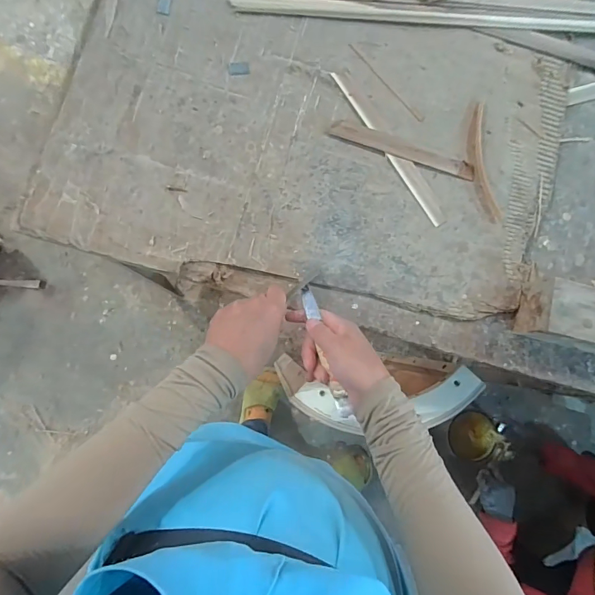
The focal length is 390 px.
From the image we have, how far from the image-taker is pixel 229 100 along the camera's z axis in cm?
48.3

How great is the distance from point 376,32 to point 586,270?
1.379 feet

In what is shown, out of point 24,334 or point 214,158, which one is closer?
point 214,158

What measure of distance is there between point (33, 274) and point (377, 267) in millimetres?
1213

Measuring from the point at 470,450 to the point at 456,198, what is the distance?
0.979m

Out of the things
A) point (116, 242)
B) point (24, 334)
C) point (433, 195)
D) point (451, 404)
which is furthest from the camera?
point (24, 334)

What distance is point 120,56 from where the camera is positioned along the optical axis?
18.70 inches

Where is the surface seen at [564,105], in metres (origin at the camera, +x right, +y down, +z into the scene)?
(0.365, -0.263, 0.530)

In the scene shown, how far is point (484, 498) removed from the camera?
92.7 cm

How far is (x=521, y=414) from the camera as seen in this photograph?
4.313 feet

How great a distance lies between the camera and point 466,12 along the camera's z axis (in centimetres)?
52.2

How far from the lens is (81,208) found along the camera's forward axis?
1.453 ft

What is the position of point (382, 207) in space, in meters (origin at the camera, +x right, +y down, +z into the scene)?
(0.107, -0.113, 0.489)

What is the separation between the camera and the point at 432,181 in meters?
0.501

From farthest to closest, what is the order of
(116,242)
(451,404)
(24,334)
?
(24,334) → (451,404) → (116,242)

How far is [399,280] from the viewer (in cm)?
48.1

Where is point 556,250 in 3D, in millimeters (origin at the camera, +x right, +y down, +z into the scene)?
(345, -63, 514)

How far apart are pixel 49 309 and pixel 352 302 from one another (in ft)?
3.754

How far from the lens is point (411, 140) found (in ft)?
1.645

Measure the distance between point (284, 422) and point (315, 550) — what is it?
960mm

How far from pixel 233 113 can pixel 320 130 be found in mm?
111
